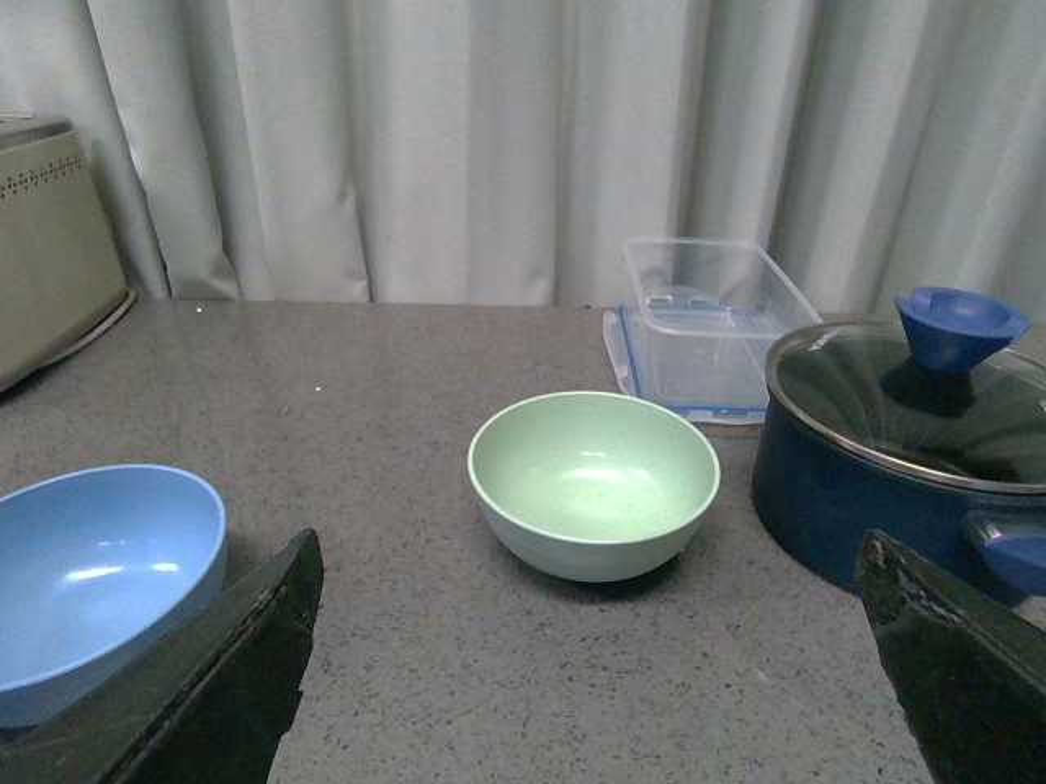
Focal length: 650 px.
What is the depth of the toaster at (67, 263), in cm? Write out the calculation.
True size: about 21.1 cm
Opposite edges: (67, 120), (67, 355)
Apparent size = 355 - 120 = 235 px
Depth = focal length * true size / apparent size = 650 * 21.1 / 235 = 58.4 cm
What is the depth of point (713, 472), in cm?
35.0
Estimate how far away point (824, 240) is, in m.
0.677
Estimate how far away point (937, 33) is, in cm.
57.2
